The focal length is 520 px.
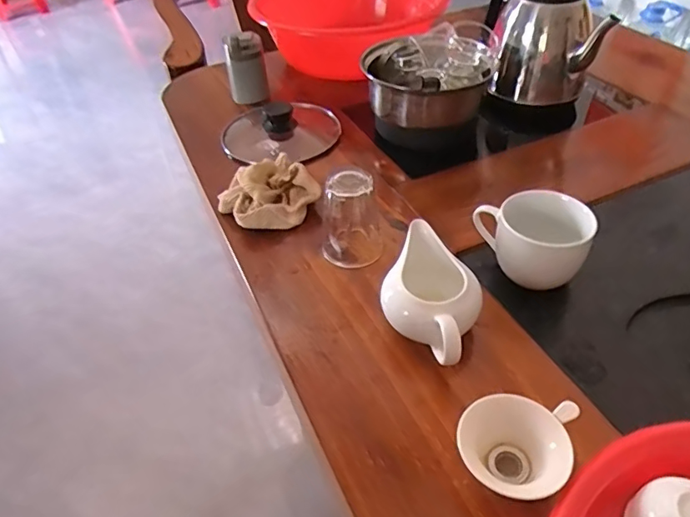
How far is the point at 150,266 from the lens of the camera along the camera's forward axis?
5.142ft

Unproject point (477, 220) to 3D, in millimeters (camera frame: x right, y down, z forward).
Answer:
(123, -35, 482)

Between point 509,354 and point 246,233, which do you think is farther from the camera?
point 246,233

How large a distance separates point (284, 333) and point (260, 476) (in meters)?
0.782

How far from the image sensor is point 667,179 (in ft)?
1.894

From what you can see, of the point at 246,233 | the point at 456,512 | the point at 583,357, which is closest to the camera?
the point at 456,512

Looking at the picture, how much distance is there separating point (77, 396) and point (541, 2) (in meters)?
1.376

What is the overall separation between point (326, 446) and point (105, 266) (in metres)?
1.399

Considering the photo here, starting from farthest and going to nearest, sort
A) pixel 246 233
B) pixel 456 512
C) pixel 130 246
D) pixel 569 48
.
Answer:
1. pixel 130 246
2. pixel 569 48
3. pixel 246 233
4. pixel 456 512

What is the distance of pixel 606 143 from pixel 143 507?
3.545 feet

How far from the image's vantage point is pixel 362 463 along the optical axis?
35.4 centimetres

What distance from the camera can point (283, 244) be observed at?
1.762 feet

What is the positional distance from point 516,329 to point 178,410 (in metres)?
0.968

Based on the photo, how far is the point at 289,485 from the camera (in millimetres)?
1090

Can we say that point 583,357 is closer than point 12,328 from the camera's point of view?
Yes

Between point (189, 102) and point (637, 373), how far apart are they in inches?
27.94

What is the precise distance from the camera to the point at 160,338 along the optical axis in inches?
55.76

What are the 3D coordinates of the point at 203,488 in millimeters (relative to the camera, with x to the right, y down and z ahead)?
(-296, 483, 1102)

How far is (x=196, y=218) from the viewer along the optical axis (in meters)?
1.691

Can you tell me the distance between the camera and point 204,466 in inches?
44.11

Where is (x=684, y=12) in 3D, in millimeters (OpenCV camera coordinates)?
(1112, -808, 1681)

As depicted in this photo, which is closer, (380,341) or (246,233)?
(380,341)

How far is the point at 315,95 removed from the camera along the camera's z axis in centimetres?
82.6
